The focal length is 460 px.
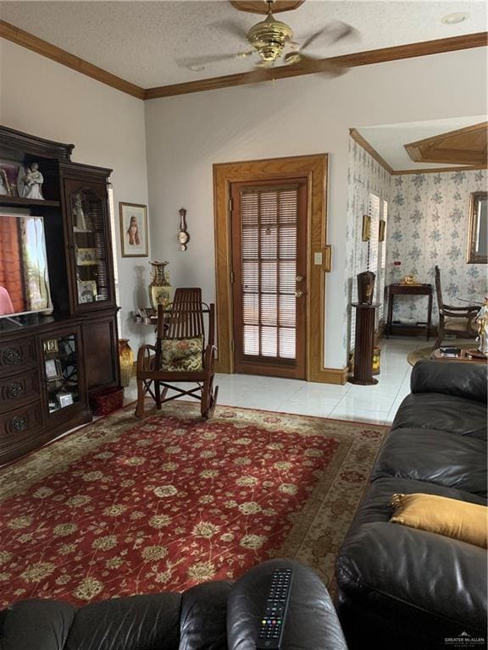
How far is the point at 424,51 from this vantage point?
12.6 feet

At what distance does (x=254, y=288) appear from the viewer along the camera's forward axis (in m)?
4.91

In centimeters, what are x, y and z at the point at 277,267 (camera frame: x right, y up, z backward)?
(34, 59, -475)

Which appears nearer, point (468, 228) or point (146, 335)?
point (146, 335)

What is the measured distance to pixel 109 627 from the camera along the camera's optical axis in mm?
1114

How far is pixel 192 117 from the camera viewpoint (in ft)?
15.8

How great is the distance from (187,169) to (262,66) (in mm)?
1597

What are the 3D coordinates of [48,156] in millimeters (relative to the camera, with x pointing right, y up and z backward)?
(-1457, 1255, -3461)

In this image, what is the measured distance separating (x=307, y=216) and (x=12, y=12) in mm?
2801

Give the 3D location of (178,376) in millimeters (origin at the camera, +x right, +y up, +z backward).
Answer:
(-518, -405, -3662)

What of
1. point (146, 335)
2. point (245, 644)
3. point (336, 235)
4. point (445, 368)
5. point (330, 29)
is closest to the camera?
point (245, 644)

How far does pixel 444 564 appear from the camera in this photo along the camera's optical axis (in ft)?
3.43

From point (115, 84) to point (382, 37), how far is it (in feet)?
8.20

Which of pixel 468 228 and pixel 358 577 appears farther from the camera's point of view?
pixel 468 228

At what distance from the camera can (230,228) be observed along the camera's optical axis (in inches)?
192

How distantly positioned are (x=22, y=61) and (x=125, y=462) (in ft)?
10.3

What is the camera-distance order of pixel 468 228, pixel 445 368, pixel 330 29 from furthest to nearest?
1. pixel 468 228
2. pixel 330 29
3. pixel 445 368

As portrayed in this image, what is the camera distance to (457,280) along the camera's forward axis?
274 inches

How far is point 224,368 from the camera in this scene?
16.8ft

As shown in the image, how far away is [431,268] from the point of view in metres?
7.07

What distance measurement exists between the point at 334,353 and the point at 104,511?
2.83 meters

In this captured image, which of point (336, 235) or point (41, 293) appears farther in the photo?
point (336, 235)

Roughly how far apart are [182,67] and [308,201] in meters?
1.68
